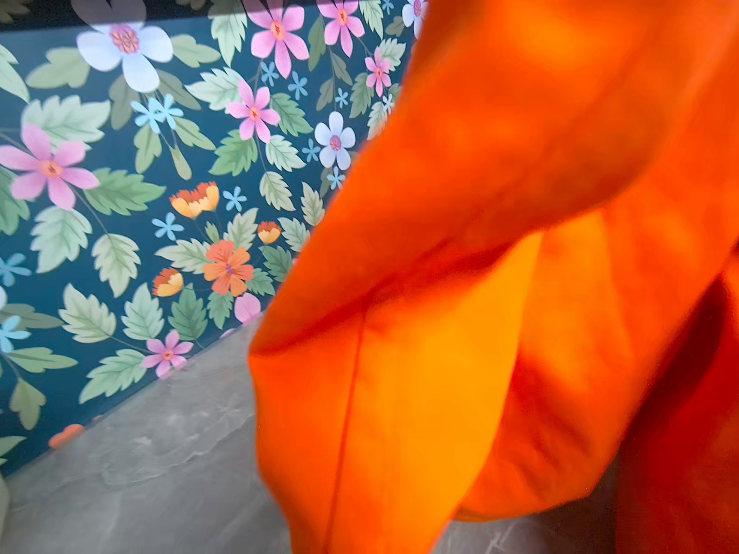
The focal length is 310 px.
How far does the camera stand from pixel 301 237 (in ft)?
1.77

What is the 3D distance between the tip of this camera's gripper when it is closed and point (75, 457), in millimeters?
407

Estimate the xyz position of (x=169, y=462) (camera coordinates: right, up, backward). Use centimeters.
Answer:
(-19.7, -17.1, -29.8)

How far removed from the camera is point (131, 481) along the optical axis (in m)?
0.29

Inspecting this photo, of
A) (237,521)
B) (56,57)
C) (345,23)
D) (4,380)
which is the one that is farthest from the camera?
(345,23)

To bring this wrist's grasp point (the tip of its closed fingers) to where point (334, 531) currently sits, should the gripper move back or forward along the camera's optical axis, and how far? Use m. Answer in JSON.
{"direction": "back", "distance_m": 0.033}

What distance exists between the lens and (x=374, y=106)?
0.58 metres

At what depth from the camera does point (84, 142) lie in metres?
0.33

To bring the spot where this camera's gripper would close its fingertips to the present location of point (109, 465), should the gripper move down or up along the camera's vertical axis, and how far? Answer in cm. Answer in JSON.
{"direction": "down", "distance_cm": 12.9}

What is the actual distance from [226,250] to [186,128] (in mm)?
156

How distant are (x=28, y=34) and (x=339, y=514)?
1.516ft

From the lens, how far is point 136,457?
0.31m

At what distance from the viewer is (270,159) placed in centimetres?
47.4

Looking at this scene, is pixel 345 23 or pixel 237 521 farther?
pixel 345 23

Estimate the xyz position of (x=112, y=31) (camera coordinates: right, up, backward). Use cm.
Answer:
(-27.1, 24.3, -32.3)

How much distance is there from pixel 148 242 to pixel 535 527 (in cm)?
47.5

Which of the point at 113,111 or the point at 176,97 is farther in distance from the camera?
the point at 176,97

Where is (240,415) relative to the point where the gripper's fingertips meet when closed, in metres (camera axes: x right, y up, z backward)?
(-0.136, -0.087, -0.234)

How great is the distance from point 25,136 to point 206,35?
0.719ft

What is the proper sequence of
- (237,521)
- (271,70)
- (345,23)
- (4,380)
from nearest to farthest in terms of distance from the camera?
(237,521)
(4,380)
(271,70)
(345,23)

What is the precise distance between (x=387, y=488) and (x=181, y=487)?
0.29 metres

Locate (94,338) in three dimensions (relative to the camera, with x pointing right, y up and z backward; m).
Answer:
(-0.337, -0.071, -0.370)

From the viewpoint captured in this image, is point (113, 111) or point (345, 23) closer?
point (113, 111)

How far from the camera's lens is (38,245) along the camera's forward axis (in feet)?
1.05

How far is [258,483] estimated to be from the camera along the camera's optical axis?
266mm

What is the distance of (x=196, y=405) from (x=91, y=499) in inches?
4.29

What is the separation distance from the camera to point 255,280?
0.50 metres
